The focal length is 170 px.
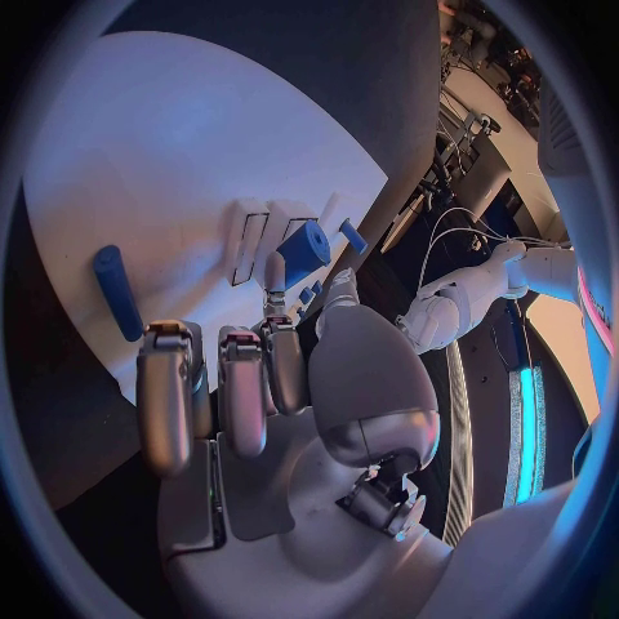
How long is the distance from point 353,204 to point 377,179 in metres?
0.06

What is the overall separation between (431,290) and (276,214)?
1.120 ft

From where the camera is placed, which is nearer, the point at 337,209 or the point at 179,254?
the point at 179,254

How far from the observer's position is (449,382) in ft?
6.47

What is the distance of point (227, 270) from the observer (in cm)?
12.6

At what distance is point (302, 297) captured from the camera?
0.30m

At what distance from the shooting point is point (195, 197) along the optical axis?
0.241 ft

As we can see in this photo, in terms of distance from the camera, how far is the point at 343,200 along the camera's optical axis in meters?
0.20

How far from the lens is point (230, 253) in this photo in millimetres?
116

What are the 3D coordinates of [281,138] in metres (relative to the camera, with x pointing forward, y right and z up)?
(0.086, -0.014, 0.083)

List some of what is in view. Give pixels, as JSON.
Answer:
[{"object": "blue peg", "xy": [116, 290]}]

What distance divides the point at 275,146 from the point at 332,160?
66 mm

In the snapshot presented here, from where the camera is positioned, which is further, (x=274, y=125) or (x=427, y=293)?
(x=427, y=293)

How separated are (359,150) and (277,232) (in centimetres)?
11.7

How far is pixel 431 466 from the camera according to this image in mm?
1007

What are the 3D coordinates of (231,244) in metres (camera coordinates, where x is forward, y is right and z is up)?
(0.112, -0.051, 0.036)

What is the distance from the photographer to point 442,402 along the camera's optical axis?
1.59 metres
